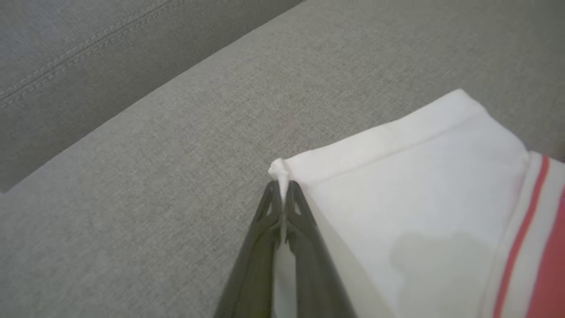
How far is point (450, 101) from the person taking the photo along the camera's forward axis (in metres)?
0.121

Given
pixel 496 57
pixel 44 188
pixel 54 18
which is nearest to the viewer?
pixel 44 188

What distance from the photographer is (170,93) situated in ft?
0.458

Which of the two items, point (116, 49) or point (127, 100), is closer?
point (116, 49)

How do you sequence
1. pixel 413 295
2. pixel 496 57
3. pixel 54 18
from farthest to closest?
pixel 54 18
pixel 496 57
pixel 413 295

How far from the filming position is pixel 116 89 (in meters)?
0.216

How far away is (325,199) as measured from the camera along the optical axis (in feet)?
0.335

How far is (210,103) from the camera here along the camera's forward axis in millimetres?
129

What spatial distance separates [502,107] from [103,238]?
0.223 meters

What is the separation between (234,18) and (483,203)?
0.980 ft

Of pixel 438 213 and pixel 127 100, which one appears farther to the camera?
pixel 127 100

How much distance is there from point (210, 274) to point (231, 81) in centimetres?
10.9

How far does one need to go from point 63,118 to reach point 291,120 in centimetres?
23.3

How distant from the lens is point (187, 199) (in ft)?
0.338

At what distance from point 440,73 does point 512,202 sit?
83 mm

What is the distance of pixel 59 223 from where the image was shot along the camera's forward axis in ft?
0.336

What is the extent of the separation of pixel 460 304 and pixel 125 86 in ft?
1.005

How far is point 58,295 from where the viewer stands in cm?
8.8

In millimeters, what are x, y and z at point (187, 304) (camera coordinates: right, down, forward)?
(-39, 55, 86)

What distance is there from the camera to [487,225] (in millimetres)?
92

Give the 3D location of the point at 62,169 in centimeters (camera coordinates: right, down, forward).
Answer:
(-12.9, 0.0, 12.1)

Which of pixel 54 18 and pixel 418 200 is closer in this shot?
pixel 418 200

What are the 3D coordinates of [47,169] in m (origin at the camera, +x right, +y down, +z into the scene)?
(-0.144, 0.000, 0.125)
